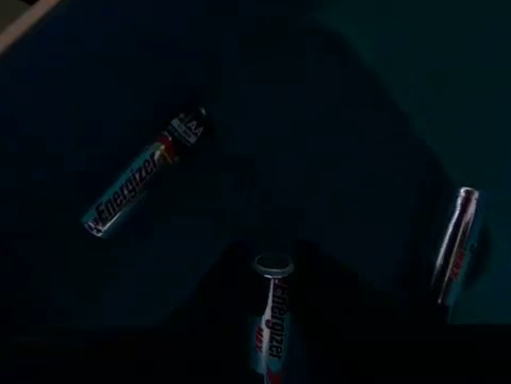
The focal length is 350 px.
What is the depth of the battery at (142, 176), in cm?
10.8
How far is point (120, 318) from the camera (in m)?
0.118
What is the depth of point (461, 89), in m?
0.110
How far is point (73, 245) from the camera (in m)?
0.114
